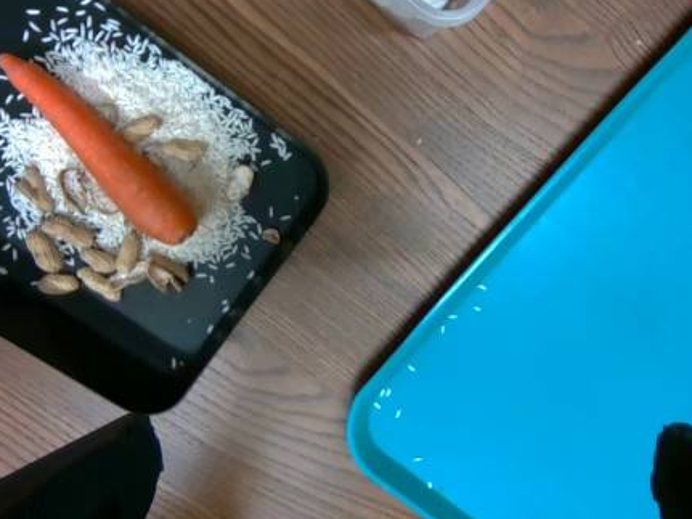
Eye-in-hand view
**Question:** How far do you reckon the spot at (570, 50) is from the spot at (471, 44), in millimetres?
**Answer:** 61 millimetres

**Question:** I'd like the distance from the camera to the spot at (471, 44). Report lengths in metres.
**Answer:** 0.302 metres

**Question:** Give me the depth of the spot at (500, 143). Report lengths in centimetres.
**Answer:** 31.4 centimetres

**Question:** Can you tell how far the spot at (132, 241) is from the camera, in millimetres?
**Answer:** 326 millimetres

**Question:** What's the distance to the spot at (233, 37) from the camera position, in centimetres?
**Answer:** 30.7 centimetres

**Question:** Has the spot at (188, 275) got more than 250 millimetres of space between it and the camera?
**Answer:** yes

